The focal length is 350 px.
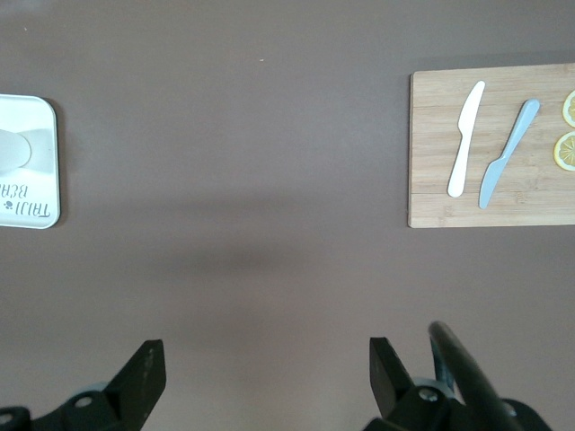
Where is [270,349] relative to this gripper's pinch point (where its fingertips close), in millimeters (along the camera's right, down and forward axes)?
(-23, 176, 452)

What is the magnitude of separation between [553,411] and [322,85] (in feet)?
2.242

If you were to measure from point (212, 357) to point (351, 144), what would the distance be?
446 mm

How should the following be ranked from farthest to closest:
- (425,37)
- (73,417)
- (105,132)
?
(105,132), (425,37), (73,417)

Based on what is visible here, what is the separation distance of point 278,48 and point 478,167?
1.181 ft

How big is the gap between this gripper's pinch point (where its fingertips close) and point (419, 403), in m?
0.080

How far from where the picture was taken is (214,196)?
1.895ft

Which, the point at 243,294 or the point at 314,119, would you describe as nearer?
the point at 314,119

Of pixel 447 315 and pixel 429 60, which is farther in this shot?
pixel 447 315

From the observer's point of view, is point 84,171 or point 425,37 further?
point 84,171

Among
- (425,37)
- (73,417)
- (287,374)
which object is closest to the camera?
(73,417)

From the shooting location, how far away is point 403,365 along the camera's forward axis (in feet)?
1.987

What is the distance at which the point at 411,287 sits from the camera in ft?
1.910

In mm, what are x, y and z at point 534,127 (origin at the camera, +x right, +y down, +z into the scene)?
(369, -134, 519)

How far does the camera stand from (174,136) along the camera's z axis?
1.857ft

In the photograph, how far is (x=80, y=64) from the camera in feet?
1.824

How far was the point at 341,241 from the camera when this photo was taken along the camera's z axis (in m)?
0.577

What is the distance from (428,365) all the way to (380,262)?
206mm

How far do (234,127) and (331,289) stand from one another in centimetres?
31.2

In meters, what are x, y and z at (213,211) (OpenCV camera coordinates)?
(-0.128, -0.009, 0.582)

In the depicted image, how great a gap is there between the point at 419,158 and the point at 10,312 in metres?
0.772

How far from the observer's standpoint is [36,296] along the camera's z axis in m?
0.628

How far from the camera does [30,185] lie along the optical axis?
591mm

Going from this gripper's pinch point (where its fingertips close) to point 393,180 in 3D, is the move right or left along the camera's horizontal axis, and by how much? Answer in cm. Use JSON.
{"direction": "right", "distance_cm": 17.8}

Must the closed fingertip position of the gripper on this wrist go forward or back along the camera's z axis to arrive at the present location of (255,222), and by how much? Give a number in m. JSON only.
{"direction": "forward", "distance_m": 0.417}

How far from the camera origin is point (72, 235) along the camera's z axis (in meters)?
0.605

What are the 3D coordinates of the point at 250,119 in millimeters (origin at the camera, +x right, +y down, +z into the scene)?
(-63, -155, 554)
